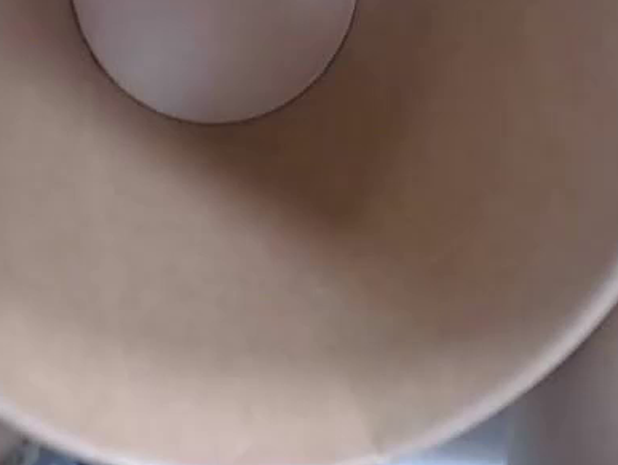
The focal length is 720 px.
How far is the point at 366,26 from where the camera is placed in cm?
12.7

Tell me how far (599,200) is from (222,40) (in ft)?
0.264

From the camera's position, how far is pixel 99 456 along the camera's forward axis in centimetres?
6.5

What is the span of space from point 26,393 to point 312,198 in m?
0.058

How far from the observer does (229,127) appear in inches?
5.34

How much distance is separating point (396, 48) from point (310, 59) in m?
0.026

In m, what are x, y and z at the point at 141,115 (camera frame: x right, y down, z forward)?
(-0.030, -0.021, 0.128)

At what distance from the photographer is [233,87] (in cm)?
13.5

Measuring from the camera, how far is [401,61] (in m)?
0.111

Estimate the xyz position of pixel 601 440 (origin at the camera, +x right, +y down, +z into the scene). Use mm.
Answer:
(34, 25, 90)

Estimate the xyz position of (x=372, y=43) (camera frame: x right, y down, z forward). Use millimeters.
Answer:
(10, -31, 122)

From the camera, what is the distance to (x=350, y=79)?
0.413 ft

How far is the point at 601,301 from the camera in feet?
0.231

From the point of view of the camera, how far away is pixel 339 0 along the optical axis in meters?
0.134

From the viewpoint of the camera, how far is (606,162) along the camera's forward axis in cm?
7.2
